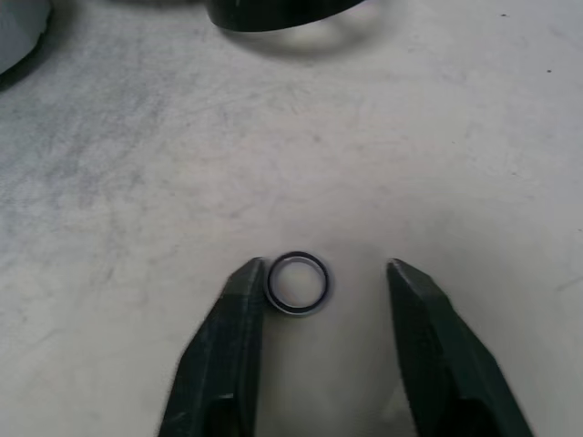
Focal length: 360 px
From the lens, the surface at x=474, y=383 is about 6.3 centimeters away.
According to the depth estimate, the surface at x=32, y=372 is 9.6 centimeters from the camera.
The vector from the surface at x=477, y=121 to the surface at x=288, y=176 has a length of 7.7 centimeters.
